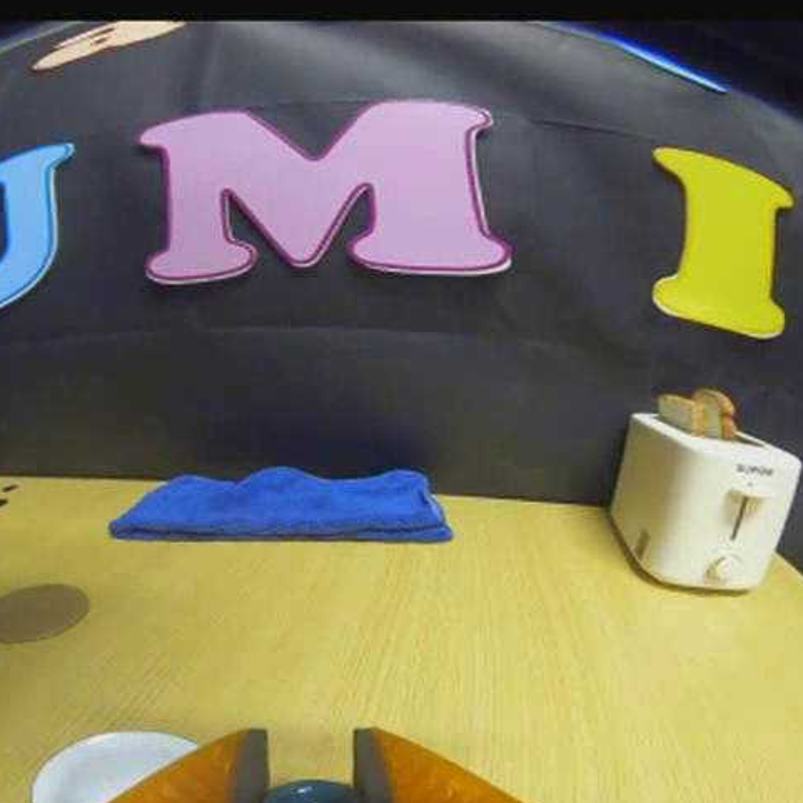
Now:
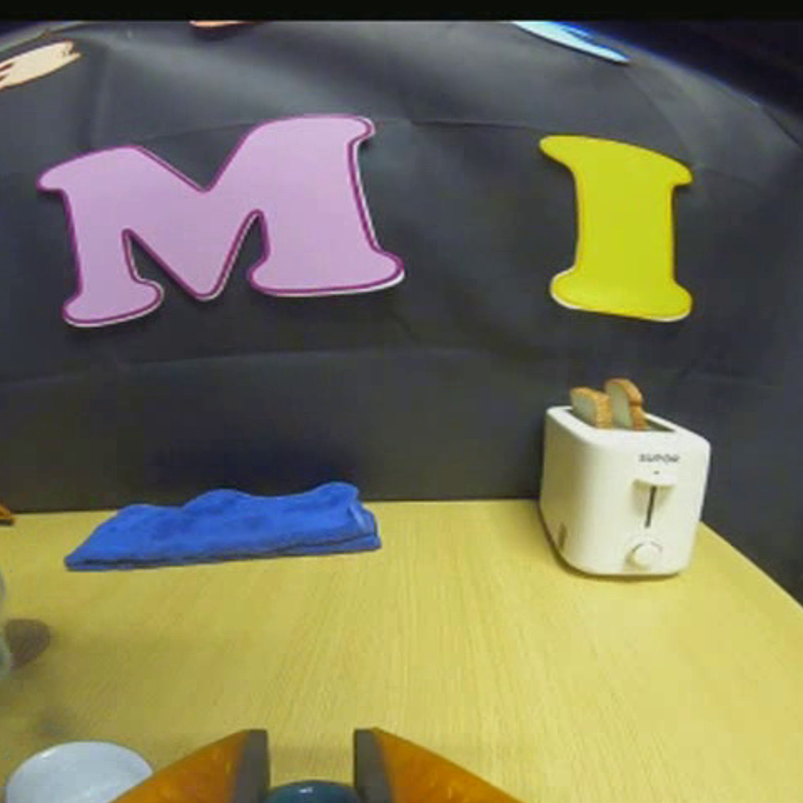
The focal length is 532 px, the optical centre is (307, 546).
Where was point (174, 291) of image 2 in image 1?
[269, 255]
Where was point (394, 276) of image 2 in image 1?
[501, 262]
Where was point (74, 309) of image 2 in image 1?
[158, 265]
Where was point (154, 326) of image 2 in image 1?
[241, 289]
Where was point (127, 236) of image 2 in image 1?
[226, 196]
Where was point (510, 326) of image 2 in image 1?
[607, 326]
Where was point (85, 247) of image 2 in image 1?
[180, 204]
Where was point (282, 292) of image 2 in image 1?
[383, 267]
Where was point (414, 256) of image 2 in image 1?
[522, 245]
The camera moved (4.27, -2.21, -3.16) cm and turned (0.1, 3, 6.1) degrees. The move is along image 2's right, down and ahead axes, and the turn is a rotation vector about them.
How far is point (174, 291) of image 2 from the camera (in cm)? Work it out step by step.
In image 1: (269, 255)
Lens distortion: too large to triangulate
Estimated depth ≈ 52.5 cm
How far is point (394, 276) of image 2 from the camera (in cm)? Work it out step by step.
In image 1: (501, 262)
Lens distortion: too large to triangulate
Estimated depth ≈ 49.0 cm
